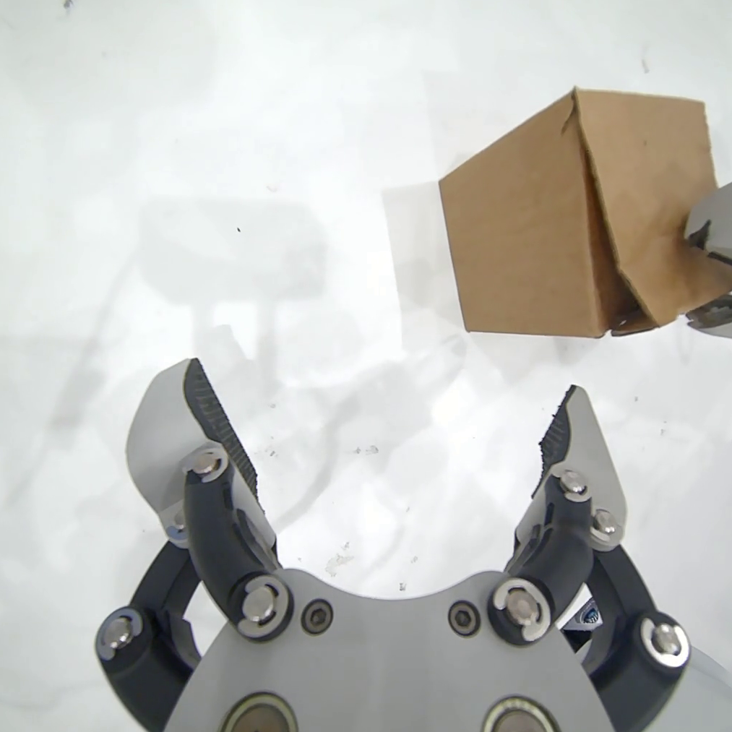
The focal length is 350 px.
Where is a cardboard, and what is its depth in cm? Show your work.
Position in the image: (566, 217)
Opposite edges: (552, 104), (618, 333)
Apparent size = √((618 - 552)² + (333 - 104)²) = 238 px
True size ≈ 8.1 cm
Distance from the camera = focal length × true size / apparent size = 350 × 8.1 / 238 = 11.9 cm
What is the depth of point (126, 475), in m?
0.139
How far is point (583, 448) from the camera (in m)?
0.092
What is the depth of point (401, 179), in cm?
16.5
